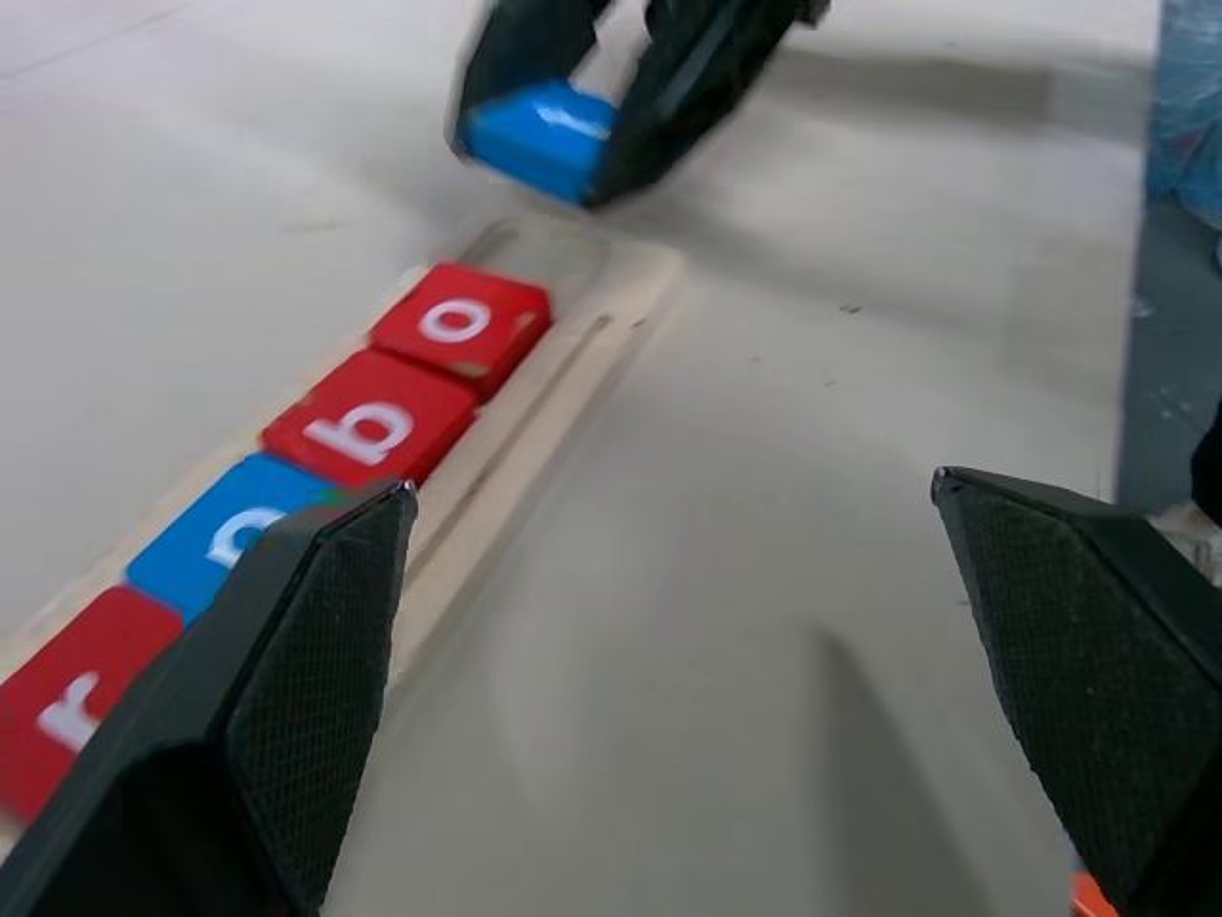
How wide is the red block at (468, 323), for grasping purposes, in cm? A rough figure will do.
About 3 cm, judging by the image.
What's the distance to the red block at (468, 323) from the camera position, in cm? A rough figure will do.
Maybe 17 cm.
